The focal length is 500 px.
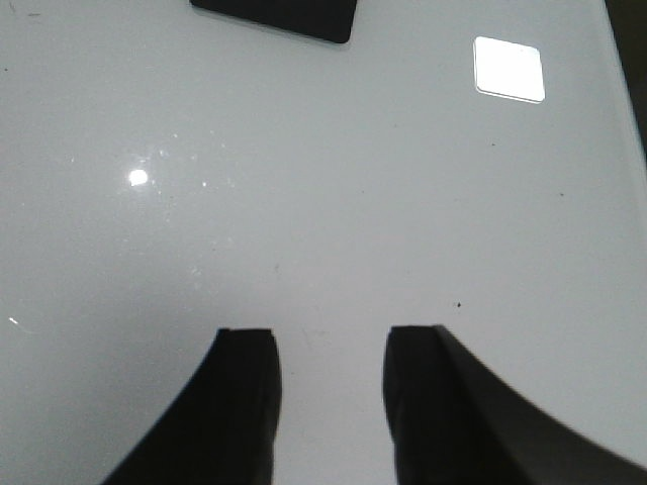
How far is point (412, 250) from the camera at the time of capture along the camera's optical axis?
0.42 metres

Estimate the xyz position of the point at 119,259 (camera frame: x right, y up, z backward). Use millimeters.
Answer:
(-150, -21, -375)

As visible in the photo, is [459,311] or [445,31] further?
[445,31]

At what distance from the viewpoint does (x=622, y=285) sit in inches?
17.14

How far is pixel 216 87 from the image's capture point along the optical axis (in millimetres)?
460

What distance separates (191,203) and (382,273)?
16.5 cm

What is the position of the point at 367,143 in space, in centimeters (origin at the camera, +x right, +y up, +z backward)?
(4.4, 8.0, -46.0)

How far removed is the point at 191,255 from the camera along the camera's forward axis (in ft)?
1.26

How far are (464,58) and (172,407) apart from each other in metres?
0.53

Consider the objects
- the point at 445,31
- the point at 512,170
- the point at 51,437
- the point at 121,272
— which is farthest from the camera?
the point at 445,31

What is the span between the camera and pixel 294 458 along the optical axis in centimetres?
33.4

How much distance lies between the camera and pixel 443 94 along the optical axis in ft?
1.65

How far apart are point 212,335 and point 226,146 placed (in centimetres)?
16.7

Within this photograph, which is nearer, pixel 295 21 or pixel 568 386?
pixel 568 386

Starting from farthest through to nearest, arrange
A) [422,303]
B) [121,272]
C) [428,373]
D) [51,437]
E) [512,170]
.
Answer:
[512,170] → [422,303] → [121,272] → [51,437] → [428,373]

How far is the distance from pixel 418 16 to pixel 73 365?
1.553 feet

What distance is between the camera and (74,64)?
44.6 cm

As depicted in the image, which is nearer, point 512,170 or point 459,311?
point 459,311

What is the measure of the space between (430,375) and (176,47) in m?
0.46

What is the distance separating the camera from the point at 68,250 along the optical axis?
1.219 ft

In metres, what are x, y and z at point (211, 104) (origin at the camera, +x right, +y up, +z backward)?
(-0.098, 0.114, -0.451)

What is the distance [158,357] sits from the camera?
34.8cm

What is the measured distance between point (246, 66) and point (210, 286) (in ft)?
0.74
